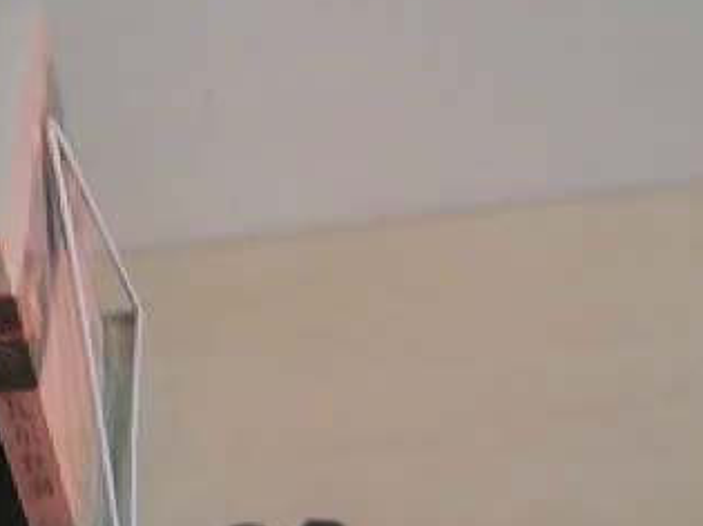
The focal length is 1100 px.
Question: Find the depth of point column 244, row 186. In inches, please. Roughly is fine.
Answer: Somewhere near 23 inches.

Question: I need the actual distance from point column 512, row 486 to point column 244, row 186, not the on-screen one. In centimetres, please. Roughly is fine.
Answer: Around 22 centimetres.

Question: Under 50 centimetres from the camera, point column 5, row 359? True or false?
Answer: True

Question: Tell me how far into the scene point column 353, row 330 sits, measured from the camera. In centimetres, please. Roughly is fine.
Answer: Maybe 56 centimetres.

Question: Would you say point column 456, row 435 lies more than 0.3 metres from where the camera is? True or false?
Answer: True

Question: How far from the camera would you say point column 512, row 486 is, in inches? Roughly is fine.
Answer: 19 inches or so.

